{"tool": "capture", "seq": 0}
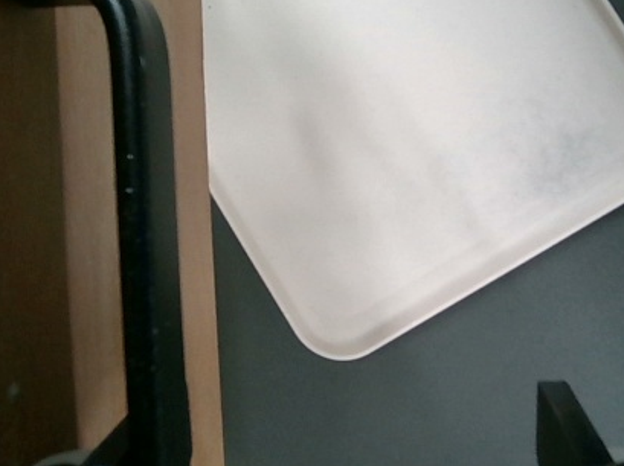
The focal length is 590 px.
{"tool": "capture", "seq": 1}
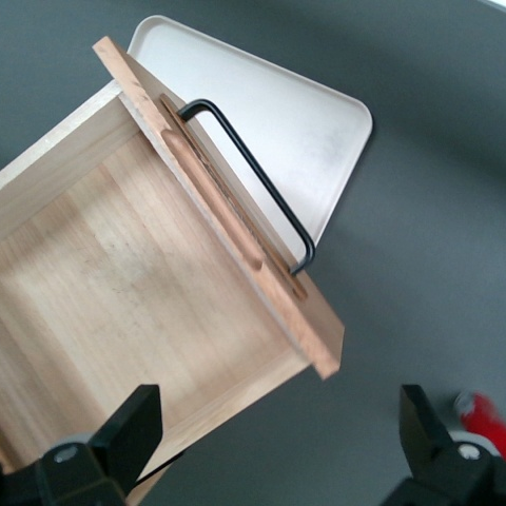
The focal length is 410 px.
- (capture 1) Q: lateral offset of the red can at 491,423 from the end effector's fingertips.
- 9.2 inches right to line up with the red can at 491,423.
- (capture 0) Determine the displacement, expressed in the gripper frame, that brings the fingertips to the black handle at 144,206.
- That's 1.5 inches left, 2.2 inches up and 1.4 inches back.
